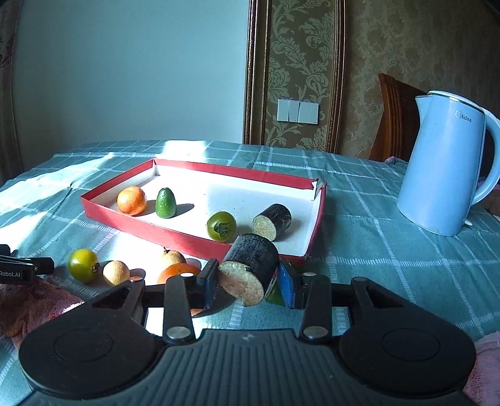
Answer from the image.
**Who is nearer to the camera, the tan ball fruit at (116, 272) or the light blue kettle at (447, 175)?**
tan ball fruit

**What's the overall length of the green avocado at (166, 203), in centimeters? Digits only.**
4.1

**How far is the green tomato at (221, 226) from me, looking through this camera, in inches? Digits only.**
9.7

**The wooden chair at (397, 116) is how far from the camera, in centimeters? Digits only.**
84.7

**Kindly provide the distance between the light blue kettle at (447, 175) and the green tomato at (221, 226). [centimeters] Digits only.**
35.1

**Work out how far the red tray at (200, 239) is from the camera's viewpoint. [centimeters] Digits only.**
21.6

